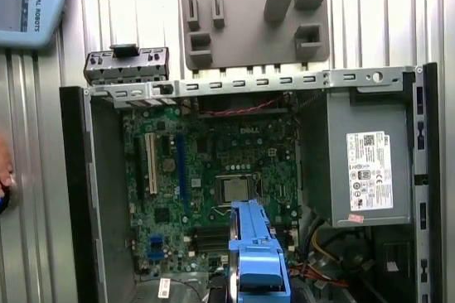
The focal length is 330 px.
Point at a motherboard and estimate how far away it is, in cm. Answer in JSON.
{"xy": [192, 164], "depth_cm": 46.9}
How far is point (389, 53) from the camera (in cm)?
47.3
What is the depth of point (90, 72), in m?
0.350
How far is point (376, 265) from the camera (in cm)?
46.3
